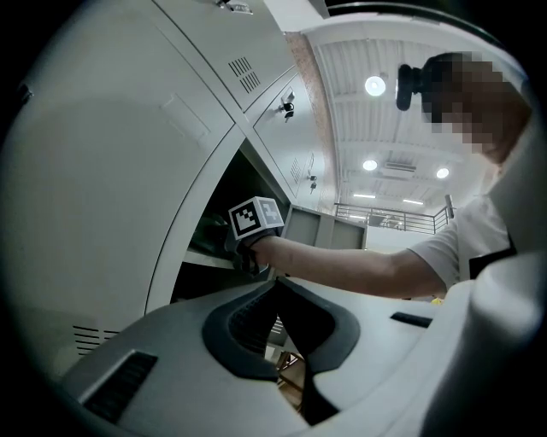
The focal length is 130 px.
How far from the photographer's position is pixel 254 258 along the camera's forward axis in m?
0.258

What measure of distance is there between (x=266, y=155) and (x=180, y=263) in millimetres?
247

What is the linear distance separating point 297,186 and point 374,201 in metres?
6.021

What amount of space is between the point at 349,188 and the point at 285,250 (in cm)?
615.6

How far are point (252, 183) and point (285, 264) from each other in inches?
8.87

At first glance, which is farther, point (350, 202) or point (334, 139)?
point (350, 202)

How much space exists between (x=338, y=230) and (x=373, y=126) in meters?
4.751

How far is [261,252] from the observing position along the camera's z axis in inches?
9.69

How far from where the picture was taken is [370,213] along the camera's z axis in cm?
428.2

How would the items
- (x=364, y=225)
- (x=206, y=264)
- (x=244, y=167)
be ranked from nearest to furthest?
(x=206, y=264), (x=244, y=167), (x=364, y=225)

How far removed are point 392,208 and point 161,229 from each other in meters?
6.462

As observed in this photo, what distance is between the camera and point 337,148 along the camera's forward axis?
13.455ft

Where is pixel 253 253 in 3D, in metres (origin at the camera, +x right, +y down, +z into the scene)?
(-0.044, 0.076, 0.255)

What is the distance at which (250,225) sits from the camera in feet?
0.747

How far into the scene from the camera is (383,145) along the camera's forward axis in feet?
10.633

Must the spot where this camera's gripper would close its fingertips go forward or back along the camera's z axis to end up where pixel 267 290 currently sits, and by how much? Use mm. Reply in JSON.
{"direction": "back", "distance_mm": 21}

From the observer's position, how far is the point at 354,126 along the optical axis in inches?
128.51

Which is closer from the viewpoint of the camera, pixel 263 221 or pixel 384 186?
pixel 263 221

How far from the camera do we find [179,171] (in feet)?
0.407

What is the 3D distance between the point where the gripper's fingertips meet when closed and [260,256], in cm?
14.7

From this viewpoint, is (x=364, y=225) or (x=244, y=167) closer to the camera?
(x=244, y=167)

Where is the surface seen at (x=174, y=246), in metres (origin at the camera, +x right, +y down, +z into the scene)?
(-0.119, 0.035, 0.129)

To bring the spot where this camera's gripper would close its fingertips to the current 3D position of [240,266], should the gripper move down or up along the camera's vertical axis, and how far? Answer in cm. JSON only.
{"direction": "down", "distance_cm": 5.5}

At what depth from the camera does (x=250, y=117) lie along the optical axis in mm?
200

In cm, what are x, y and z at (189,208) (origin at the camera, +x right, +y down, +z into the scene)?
(-10.5, -1.0, 14.2)

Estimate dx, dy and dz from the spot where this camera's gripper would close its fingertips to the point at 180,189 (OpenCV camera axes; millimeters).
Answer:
(-117, -86, 19)

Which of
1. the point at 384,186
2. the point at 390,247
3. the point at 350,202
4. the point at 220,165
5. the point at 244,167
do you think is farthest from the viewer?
the point at 350,202
